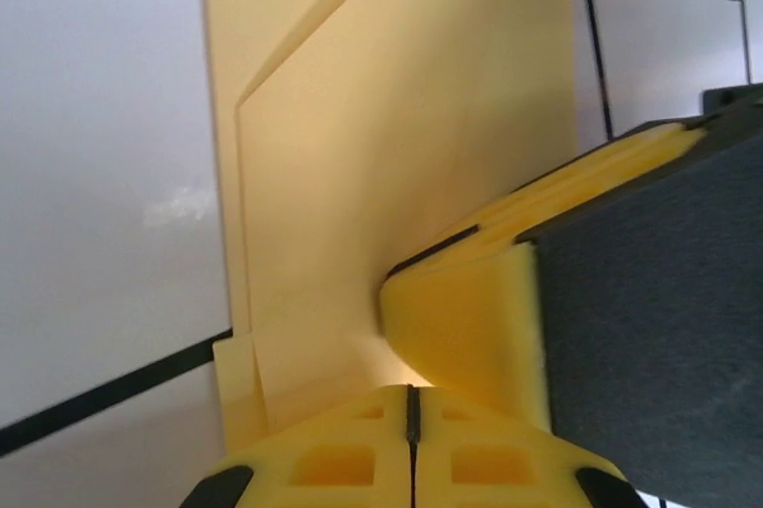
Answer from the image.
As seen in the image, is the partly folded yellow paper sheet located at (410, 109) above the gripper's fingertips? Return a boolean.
True.
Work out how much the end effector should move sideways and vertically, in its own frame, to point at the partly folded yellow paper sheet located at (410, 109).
Left 0.1 centimeters; up 4.7 centimeters.
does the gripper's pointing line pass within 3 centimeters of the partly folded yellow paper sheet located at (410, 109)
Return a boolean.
False
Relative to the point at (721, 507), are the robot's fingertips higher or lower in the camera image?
Higher.
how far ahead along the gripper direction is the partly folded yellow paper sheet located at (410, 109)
Approximately 3.8 centimeters.
